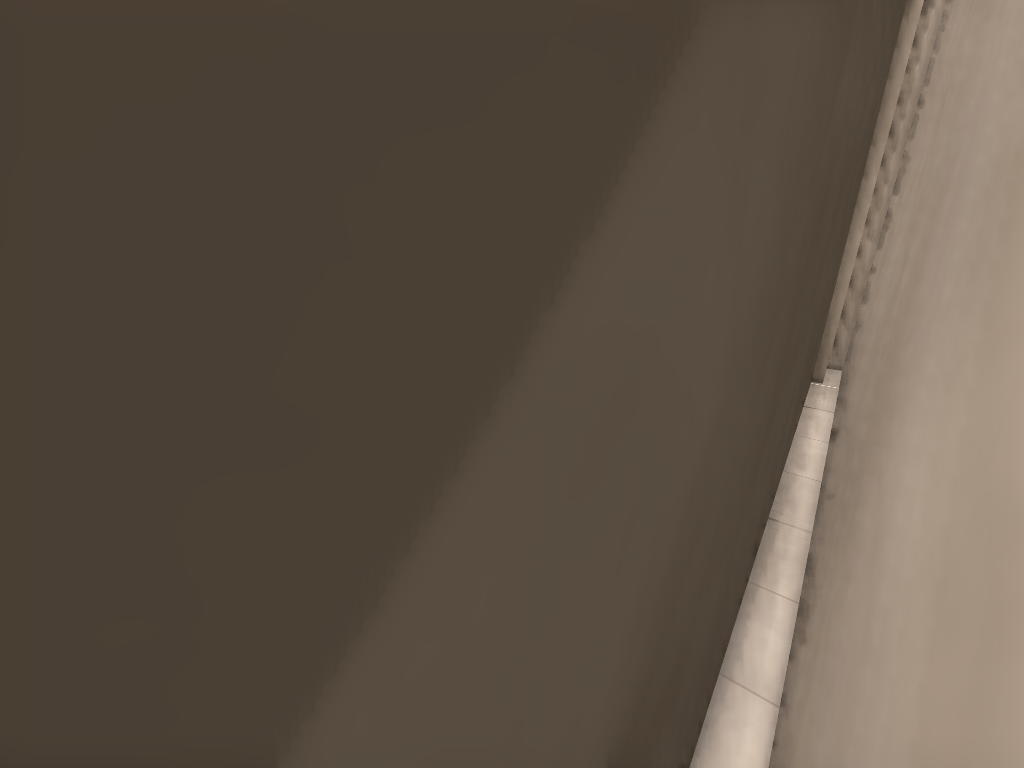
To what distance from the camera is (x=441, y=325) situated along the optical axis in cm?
6.5

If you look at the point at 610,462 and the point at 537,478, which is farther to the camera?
the point at 610,462

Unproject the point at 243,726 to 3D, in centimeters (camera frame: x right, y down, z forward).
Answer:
(-3.4, 4.3, 5.3)

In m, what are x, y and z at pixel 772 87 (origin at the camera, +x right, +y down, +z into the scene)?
(0.126, -0.144, 0.201)

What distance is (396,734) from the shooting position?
77 mm

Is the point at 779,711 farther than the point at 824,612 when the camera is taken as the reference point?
Yes

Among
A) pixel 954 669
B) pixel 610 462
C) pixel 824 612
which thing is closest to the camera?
pixel 610 462

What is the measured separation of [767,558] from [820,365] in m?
1.41

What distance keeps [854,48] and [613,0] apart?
0.59 m

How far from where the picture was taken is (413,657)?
0.08 metres

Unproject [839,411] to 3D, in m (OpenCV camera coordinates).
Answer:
(1.222, 0.103, 1.551)

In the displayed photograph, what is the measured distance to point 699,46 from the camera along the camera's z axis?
0.12m

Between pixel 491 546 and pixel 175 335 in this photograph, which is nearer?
pixel 175 335

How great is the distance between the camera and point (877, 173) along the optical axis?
1779mm

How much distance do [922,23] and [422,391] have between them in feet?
9.11

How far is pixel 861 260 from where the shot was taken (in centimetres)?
209.0

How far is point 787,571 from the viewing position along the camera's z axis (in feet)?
3.90

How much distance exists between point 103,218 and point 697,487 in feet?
0.94

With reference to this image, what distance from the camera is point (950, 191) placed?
19.25 inches

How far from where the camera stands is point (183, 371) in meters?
0.04

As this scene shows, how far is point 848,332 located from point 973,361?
8.202 feet

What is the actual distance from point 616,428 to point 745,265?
6.60 inches

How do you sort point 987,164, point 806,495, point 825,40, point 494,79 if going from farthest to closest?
point 806,495, point 987,164, point 825,40, point 494,79
